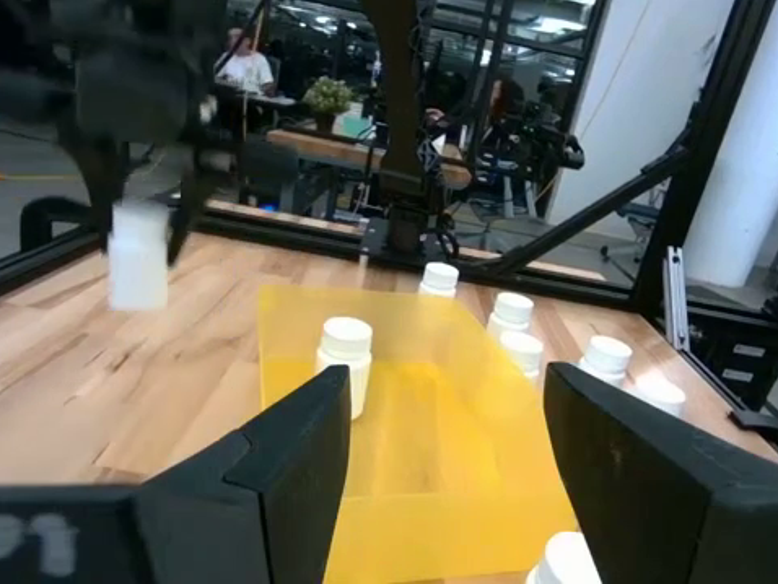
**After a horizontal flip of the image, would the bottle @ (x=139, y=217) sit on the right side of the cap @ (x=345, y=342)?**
yes

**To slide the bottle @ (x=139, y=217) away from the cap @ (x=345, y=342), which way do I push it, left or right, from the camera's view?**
left

